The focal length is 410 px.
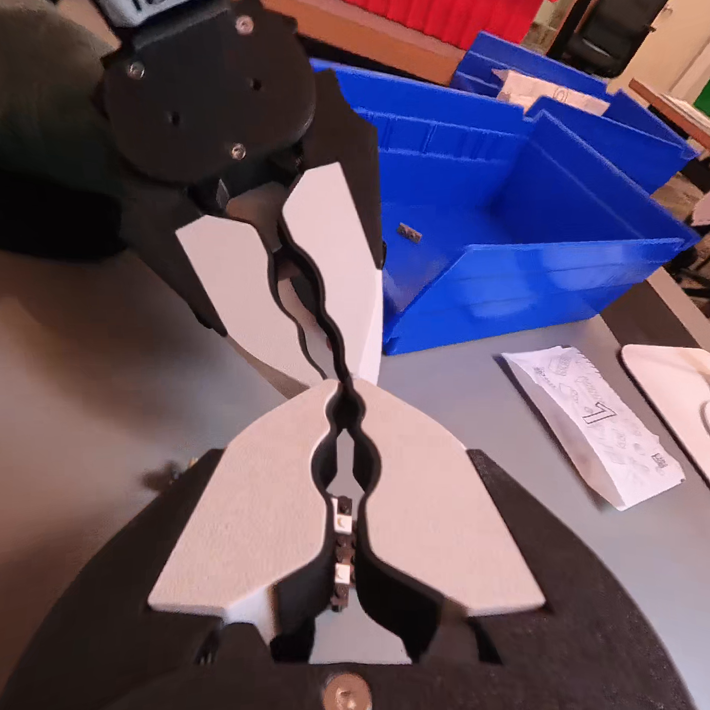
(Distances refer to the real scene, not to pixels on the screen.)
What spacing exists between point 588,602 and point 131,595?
72mm

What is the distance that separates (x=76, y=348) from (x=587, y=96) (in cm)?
76.3

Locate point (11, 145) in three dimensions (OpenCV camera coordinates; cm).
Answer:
(-19.2, -11.3, 24.6)

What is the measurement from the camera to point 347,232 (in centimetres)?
15.8

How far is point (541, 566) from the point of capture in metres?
0.066

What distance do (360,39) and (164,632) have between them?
2.430ft

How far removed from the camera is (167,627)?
0.055m

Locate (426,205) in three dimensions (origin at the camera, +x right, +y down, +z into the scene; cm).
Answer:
(7.7, -15.4, 47.9)

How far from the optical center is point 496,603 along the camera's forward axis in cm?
5.9

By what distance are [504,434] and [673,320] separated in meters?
0.353

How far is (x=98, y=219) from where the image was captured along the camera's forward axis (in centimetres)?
28.0

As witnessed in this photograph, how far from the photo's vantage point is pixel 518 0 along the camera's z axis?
70.9 cm

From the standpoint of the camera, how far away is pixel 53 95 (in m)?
0.229

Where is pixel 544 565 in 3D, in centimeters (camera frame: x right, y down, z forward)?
(3.2, 3.6, 6.6)

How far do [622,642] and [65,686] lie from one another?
0.076 m

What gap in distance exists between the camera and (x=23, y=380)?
0.203 meters

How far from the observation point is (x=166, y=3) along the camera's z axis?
150 millimetres
